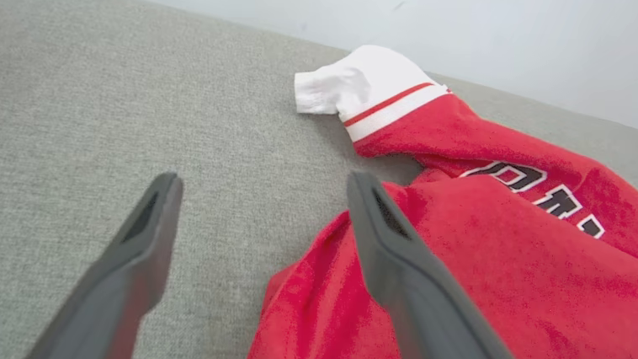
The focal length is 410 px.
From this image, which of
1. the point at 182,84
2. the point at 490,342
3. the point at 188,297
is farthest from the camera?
the point at 182,84

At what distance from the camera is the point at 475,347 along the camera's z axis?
0.213 feet

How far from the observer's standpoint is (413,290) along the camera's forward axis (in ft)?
0.25

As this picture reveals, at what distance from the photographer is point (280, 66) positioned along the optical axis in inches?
11.22

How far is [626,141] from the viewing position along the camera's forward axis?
0.42m

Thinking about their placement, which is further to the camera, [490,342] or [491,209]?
[491,209]

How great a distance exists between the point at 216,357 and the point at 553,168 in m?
0.20

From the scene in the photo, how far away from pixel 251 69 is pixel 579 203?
203 mm

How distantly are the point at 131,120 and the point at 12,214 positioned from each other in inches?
2.89

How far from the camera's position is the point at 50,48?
0.693 feet

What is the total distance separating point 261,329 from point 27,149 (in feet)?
0.42

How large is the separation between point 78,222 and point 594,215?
0.26 m

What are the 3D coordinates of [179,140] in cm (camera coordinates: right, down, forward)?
(-7.3, -2.0, 20.9)

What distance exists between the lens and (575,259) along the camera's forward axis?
19.8cm

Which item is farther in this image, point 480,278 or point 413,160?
point 413,160

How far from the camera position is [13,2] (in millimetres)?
227

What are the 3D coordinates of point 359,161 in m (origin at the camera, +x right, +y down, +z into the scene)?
(0.023, -0.011, 0.250)

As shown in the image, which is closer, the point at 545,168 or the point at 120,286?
the point at 120,286

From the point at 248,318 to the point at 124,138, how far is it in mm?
105

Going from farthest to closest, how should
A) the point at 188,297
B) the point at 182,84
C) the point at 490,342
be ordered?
1. the point at 182,84
2. the point at 188,297
3. the point at 490,342

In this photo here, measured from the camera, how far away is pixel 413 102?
0.763 ft

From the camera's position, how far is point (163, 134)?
20.7cm

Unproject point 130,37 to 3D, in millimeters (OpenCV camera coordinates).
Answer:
(-121, -91, 244)
